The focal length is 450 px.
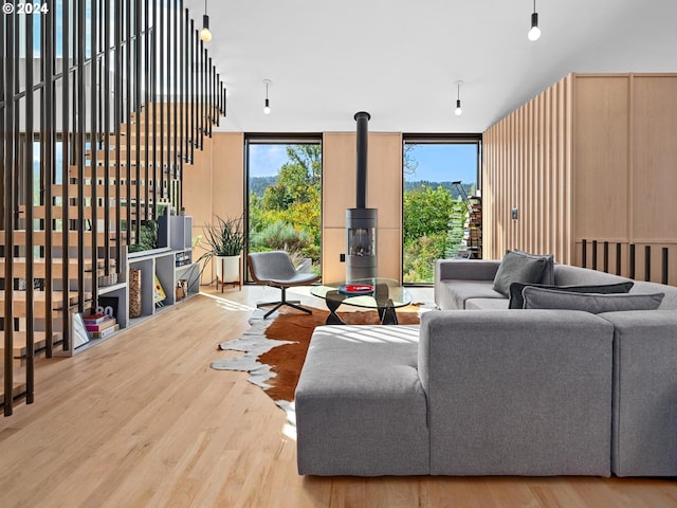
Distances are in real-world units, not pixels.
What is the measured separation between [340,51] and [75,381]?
4.13m

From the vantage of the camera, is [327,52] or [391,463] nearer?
[391,463]

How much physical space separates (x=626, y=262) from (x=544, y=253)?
2.56 ft

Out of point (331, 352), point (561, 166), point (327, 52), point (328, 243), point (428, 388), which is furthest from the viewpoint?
point (328, 243)

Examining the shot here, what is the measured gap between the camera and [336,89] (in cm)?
589

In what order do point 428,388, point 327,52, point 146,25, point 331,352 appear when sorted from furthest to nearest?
point 327,52, point 146,25, point 331,352, point 428,388

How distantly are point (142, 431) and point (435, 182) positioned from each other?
6.32 metres

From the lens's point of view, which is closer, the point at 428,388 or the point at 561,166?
the point at 428,388

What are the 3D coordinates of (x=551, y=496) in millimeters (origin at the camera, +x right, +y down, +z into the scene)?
(774, 882, 1648)

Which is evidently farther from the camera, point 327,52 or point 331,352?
point 327,52

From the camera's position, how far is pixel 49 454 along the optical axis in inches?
76.1

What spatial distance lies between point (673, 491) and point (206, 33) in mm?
4199

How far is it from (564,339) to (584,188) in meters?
2.86

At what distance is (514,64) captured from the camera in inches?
203

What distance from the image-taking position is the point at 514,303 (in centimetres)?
217

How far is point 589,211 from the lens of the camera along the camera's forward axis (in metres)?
4.07

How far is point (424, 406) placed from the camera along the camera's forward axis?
1.73 m

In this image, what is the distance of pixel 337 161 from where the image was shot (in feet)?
23.9

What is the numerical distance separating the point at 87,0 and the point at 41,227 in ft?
8.55

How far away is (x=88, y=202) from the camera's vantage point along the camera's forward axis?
4.31 m

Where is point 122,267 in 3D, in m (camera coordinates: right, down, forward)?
(-1.96, 0.12, 4.11)

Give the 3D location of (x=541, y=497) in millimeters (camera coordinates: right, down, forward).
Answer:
(732, 882, 1641)

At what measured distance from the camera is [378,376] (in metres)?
1.84
